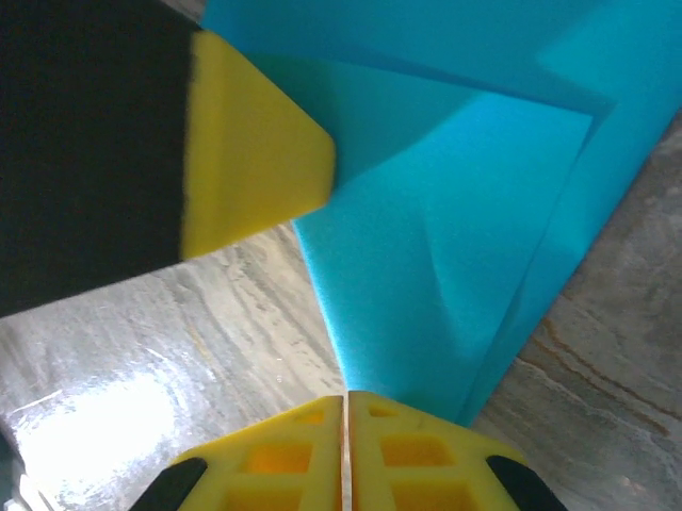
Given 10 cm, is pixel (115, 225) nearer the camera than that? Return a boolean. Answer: True
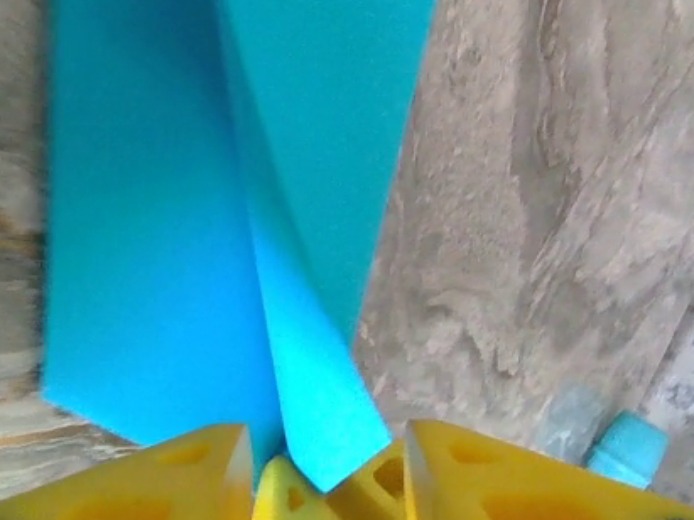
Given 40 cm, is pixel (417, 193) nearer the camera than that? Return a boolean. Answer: True
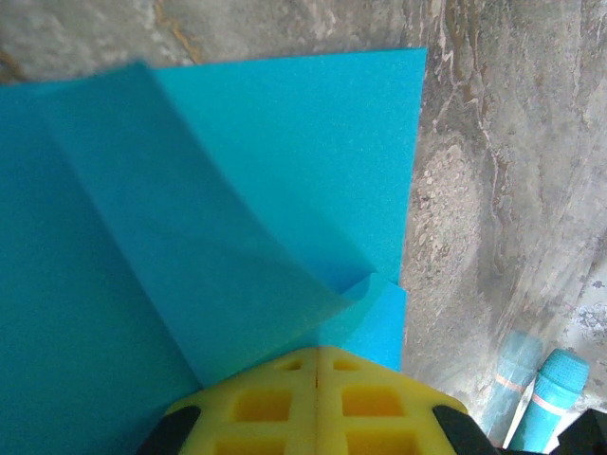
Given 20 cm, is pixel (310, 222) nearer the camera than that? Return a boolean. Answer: True
